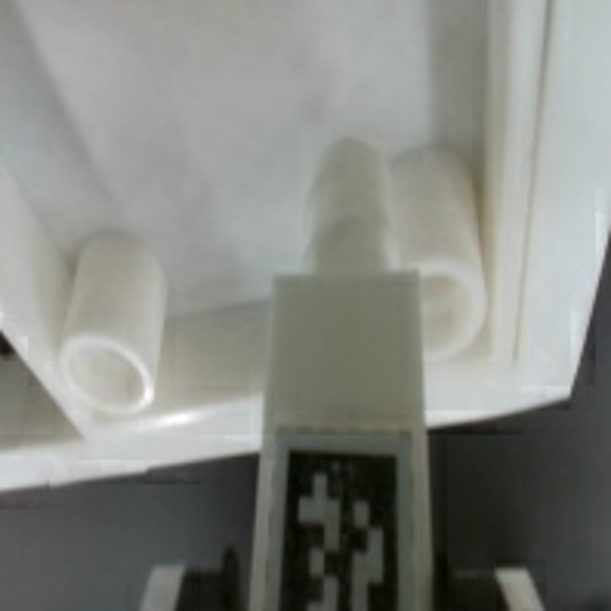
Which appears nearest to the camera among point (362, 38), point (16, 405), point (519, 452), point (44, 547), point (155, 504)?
point (362, 38)

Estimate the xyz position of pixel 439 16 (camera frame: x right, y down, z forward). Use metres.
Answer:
(0.035, -0.043, 0.129)

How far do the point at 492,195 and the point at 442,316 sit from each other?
0.033 m

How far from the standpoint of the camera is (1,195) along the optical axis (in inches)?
6.21

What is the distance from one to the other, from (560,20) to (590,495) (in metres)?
0.233

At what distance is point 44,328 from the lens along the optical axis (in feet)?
0.555

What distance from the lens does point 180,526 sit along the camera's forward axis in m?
0.330

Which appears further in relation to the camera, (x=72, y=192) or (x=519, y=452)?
(x=519, y=452)

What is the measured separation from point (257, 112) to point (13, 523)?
29.0 cm

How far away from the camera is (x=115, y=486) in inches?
11.83

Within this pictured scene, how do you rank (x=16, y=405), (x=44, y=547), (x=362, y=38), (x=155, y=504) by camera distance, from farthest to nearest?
(x=44, y=547)
(x=155, y=504)
(x=16, y=405)
(x=362, y=38)

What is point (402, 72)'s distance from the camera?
5.42 inches

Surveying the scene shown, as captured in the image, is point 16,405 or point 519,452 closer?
point 16,405

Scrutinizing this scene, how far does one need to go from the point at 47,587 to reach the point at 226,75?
366 mm

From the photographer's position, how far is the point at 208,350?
0.188 m

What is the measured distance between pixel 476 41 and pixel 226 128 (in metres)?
0.073

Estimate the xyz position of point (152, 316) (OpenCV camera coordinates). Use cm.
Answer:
(-5.5, 0.2, 17.4)

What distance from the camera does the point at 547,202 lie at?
127 mm

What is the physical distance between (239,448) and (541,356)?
11.3 cm

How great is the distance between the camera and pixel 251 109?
0.146 m

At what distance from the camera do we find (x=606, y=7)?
99 mm

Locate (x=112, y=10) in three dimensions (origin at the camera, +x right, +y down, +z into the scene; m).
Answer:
(-0.052, -0.044, 0.131)
